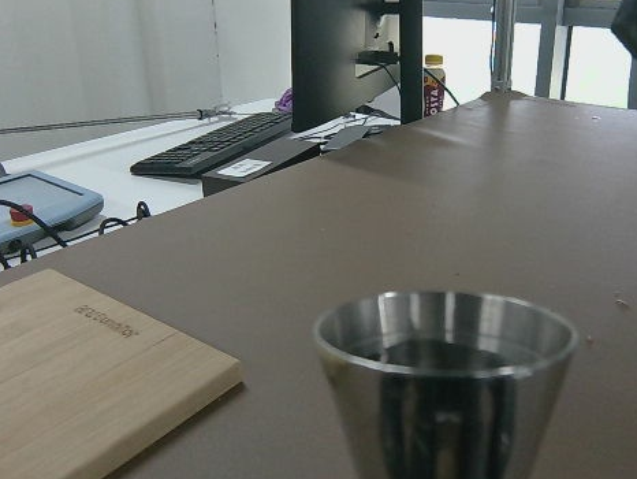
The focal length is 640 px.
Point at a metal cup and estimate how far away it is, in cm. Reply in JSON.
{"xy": [444, 381], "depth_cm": 9.8}
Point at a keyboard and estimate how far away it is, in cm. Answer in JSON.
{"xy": [205, 152], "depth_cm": 119.3}
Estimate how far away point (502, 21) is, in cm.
127.8
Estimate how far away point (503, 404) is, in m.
0.101
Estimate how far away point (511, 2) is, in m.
1.266
